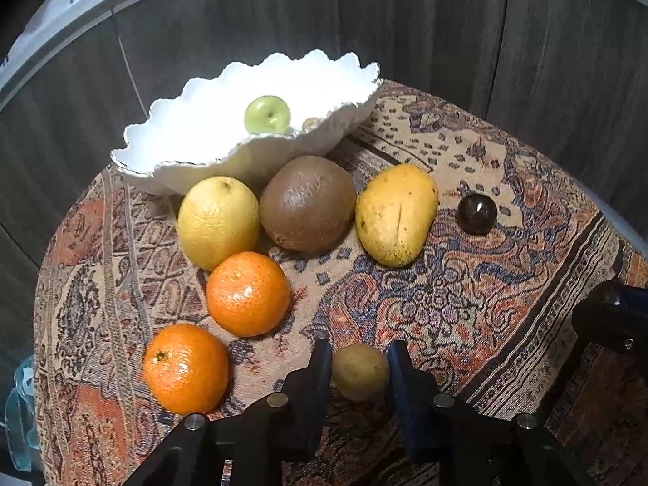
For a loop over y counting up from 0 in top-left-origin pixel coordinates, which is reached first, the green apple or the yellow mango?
the green apple
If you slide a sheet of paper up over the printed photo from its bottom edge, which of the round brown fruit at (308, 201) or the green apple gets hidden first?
the round brown fruit
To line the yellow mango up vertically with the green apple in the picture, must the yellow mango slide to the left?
yes
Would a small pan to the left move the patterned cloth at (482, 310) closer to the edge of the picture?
yes
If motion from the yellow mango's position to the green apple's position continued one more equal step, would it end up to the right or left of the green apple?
left
